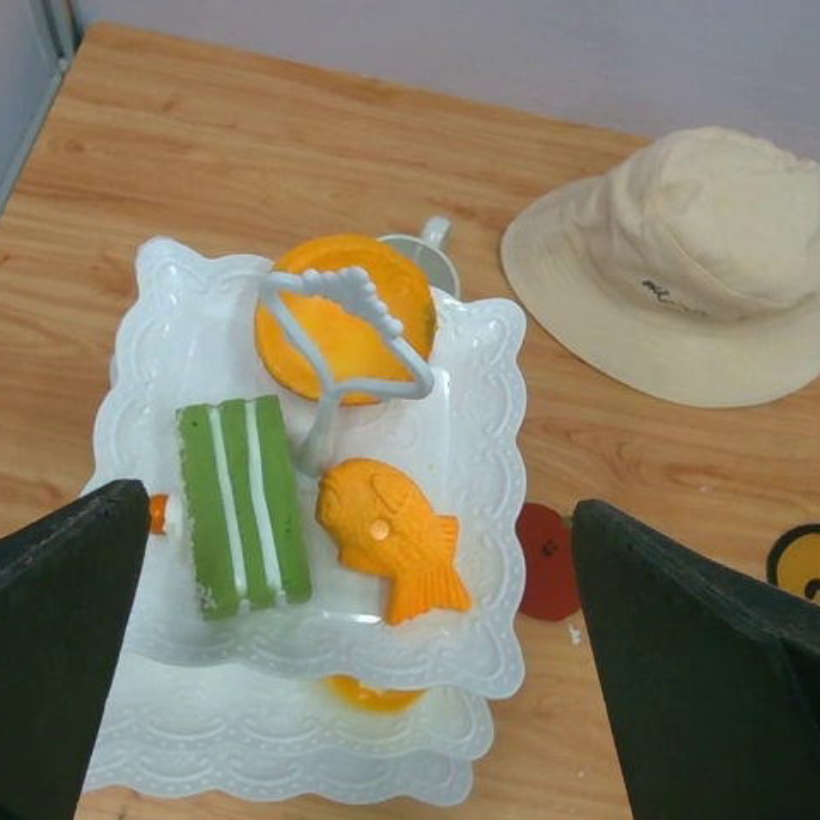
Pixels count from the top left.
does the gripper's pointing line pass within 40mm of the orange fish pastry located at (x=393, y=538)
A. Yes
B. No
Answer:
B
How far to go forward till I'm level with the green striped cake located at (x=245, y=503)?
A. 72mm
B. 129mm
C. 40mm
Answer:
C
Side of the green striped cake located at (x=245, y=503) with respect to the end effector: left or right?
A. right
B. left
Answer:
B
Project the fingertip-to-orange fish pastry located at (x=393, y=538) vector onto the approach axis: how long is it?
A. 7mm
B. 41mm
C. 23mm
D. 13mm
Answer:
B
